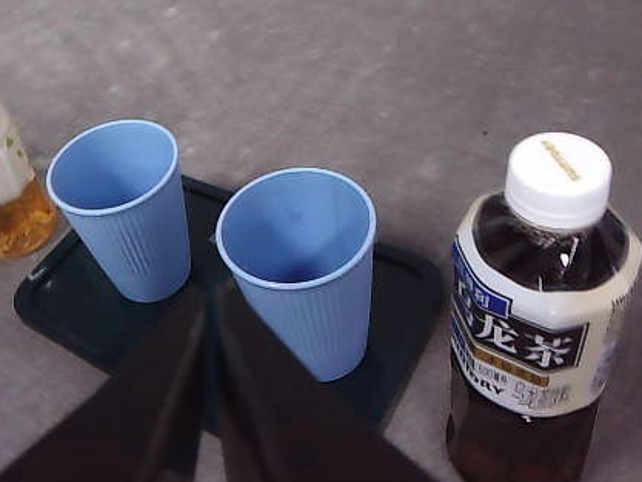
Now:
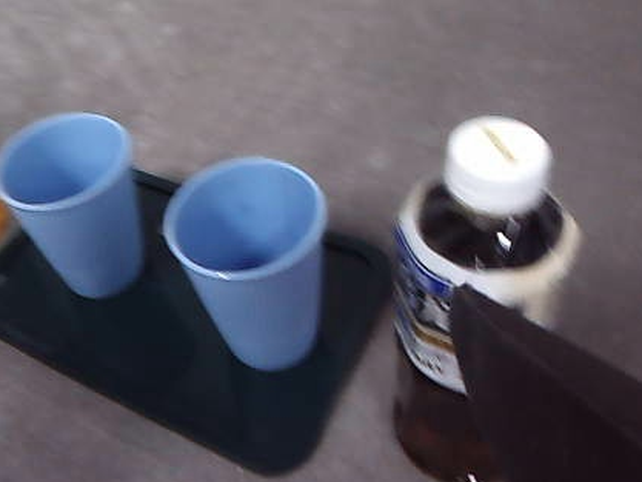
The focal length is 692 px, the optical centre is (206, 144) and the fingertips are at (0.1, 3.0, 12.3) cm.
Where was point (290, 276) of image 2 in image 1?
[342, 288]
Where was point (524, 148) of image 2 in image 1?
[586, 163]
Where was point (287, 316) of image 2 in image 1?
[338, 328]
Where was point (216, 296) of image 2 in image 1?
[267, 306]
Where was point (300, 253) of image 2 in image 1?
[352, 265]
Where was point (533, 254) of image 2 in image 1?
[596, 274]
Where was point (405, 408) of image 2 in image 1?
[458, 426]
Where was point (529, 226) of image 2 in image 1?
[591, 244]
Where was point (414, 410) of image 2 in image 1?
[468, 429]
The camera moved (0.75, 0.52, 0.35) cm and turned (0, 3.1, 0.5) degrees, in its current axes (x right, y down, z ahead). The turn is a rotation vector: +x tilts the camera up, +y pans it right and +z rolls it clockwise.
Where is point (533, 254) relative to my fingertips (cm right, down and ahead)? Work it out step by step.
Match in image 1: (596, 274)
Lens distortion: small
With the camera's turn undone = (596, 274) rotated by (0, -3.1, -0.5) degrees = (549, 267)
Shift in x = 549 - 533 = 16 px
Pixels from centre = 549 - 206 = 343 px
Depth = (focal length * move right - pixels from centre * move ahead) / shift = (692 * 0.75 - 343 * 0.35) / 16 = (519 - 120.05) / 16 = 398.95 / 16 = 24.9 cm
Right of the camera = (x - centre x) * depth / focal length = (533 - 206) * 24.9 / 692 = 11.8 cm
Down from the camera = (y - centre y) * depth / focal length = (254 - 144) * 24.9 / 692 = 4.0 cm
From the fingertips = (right, down, depth) - fingertips = (11.8, 4.0, 24.9) - (0.1, 3.0, 12.3) = (11.7, 1.0, 12.6) cm
Would closing now pinch that exact spot? no
